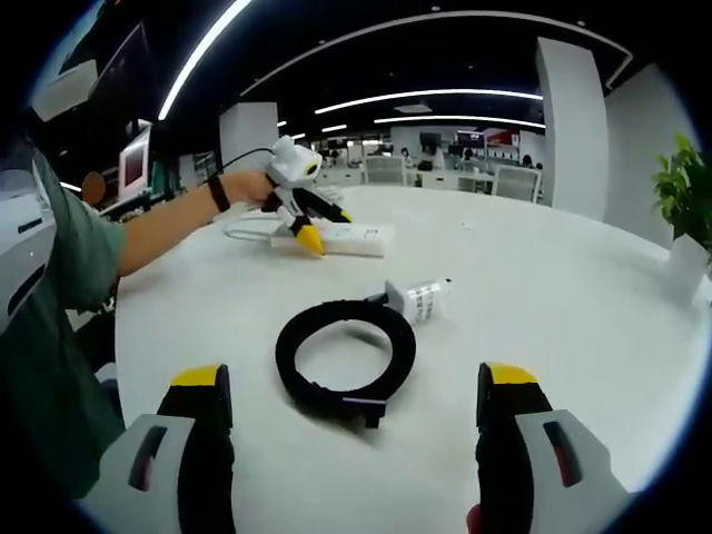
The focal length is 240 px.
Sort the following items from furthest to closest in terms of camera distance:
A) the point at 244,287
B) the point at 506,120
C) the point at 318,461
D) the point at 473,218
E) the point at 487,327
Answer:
1. the point at 506,120
2. the point at 473,218
3. the point at 244,287
4. the point at 487,327
5. the point at 318,461

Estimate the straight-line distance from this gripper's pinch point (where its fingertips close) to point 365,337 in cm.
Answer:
6.9

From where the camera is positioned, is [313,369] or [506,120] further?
[506,120]

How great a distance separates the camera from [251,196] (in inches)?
14.44

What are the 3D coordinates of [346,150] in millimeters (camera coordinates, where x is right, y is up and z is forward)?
(-208, 2756, 5099)

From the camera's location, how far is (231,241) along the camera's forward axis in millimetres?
471

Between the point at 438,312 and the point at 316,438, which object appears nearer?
the point at 316,438

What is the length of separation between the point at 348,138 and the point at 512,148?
3871mm

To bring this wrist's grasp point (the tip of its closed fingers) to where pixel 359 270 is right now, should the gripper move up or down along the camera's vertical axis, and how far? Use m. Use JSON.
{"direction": "up", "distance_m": 0.050}

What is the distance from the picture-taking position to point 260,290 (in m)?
0.276

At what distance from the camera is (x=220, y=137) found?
382.1cm

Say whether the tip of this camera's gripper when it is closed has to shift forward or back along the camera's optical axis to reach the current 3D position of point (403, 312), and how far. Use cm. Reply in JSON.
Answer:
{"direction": "forward", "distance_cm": 5.9}

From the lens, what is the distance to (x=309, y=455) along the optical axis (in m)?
0.102

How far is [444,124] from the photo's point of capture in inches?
171.73

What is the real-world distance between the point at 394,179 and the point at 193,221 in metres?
2.410

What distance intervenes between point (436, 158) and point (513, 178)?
1.878 meters

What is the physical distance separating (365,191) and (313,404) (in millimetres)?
928

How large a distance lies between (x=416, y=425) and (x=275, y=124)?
516.3 centimetres

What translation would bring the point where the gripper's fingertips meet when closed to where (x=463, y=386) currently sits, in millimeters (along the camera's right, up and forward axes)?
(65, -29, 11)

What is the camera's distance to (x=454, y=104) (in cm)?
391.4

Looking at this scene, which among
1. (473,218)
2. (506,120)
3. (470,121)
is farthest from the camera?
(470,121)

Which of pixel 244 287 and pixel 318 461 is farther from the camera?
pixel 244 287

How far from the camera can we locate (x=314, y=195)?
0.421 meters

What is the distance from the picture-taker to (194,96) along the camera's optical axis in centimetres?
267.5

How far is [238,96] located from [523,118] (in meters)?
5.980

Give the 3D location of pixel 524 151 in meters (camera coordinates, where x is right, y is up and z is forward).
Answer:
(3.822, 2.605, 3.816)

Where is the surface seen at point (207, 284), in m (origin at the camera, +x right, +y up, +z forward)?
(-0.218, -0.025, 0.298)
